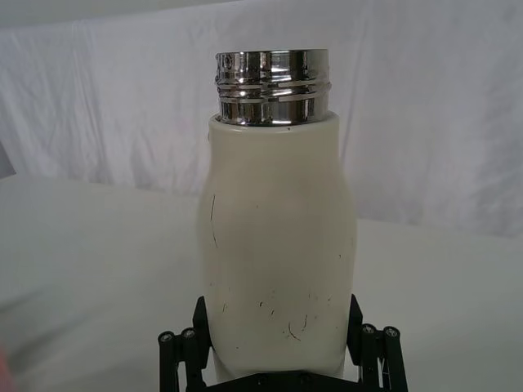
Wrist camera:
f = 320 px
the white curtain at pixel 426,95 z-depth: 43 centimeters.
